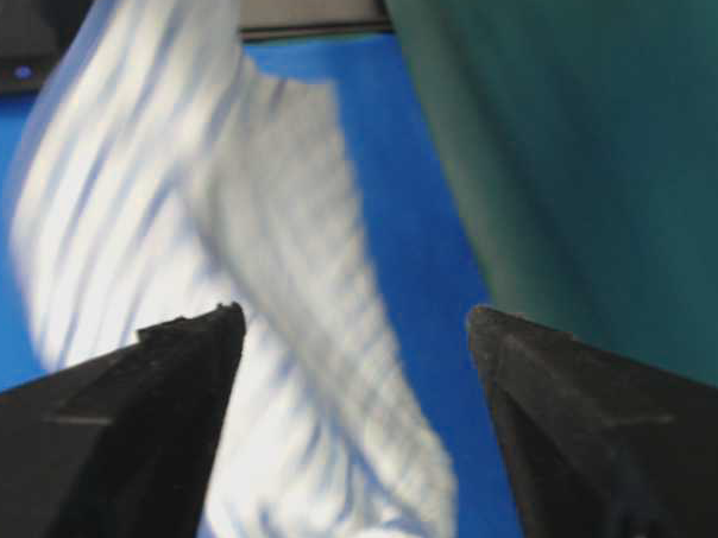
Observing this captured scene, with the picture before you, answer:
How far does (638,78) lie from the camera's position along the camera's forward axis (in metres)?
0.471

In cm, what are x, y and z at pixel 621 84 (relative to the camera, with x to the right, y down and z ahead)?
(16.4, -11.6, 48.7)

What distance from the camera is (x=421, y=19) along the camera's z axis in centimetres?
70.3

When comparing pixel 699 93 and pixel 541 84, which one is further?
pixel 541 84

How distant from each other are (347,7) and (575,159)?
312mm

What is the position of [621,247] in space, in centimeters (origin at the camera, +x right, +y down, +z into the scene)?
(17.3, -1.4, 51.1)

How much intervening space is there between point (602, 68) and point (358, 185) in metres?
0.226

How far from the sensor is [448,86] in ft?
2.219

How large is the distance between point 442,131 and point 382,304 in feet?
0.582

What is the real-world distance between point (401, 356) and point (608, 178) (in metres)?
0.197

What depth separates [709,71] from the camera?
421 mm

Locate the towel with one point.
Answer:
(281, 347)

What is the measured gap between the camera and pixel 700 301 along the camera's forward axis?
1.488ft

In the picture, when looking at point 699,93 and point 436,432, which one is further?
point 436,432

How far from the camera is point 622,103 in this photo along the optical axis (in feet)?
1.601

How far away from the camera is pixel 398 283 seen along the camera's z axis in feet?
2.021

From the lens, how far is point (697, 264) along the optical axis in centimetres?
45.1
